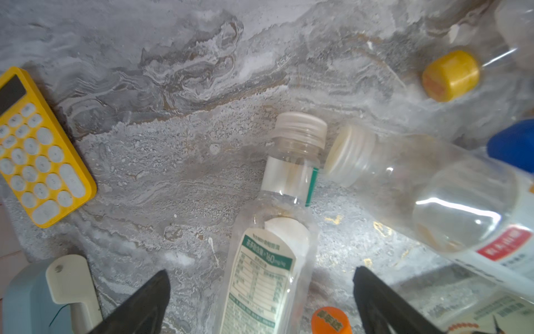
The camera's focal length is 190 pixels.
If the photo were rotated 90 degrees counterclockwise, would the yellow calculator appear above or below the orange cap at (329, 319)?
=> Below
If a scanner swept across the photo starting from its left edge, which would it reach first, the yellow calculator or the orange cap at (329, 319)?
=> The yellow calculator
Turn the image a quarter turn counterclockwise. Which of the yellow calculator or the orange cap at (329, 319) would then be further right?
=> The orange cap
